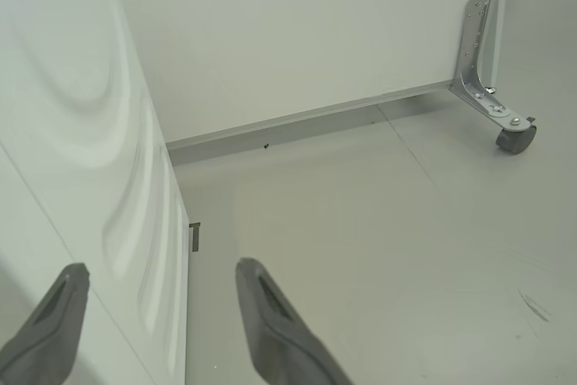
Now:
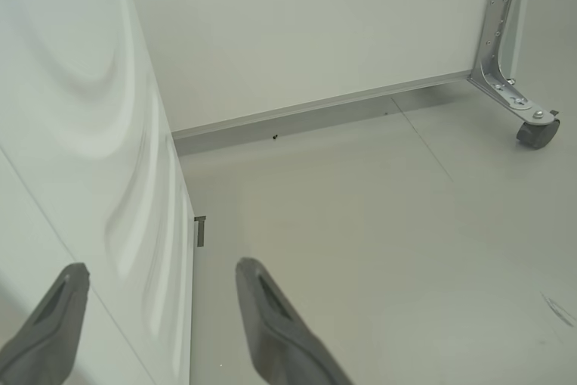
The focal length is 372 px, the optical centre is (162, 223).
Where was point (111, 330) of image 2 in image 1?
[109, 324]
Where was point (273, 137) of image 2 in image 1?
[265, 146]
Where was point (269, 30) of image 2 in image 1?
[258, 45]
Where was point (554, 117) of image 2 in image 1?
[531, 124]
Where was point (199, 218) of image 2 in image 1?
[194, 225]
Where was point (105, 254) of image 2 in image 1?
[102, 256]
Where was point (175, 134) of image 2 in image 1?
[170, 144]
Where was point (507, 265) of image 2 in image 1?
[486, 265]
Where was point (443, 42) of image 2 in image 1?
[424, 54]
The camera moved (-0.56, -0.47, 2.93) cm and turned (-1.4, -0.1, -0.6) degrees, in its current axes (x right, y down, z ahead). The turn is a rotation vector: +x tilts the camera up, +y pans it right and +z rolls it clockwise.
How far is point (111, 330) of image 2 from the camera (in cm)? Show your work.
Match in image 1: (109, 324)
Lens distortion: small
With the camera's turn undone = (109, 324) rotated by (1.4, 0.1, 0.6) degrees = (109, 314)
Shift in y = 314 − 330 = -16 px
Pixels from centre = 314 − 223 = 91 px
Depth = (focal length × move down − pixels from centre × move ahead) / shift = (372 × (-0.47) − 91 × 2.93) / (-16) = (-174.84 − 266.63) / (-16) = -441.47 / (-16) = 27.6 cm
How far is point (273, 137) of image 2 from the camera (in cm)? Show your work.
Match in image 1: (265, 146)
Lens distortion: small
With the camera's turn undone = (265, 146) rotated by (1.4, 0.1, 0.6) degrees = (267, 138)
Shift in x = 267 − 273 = -6 px, too small to triangulate
Estimated depth ≈ 87.2 cm
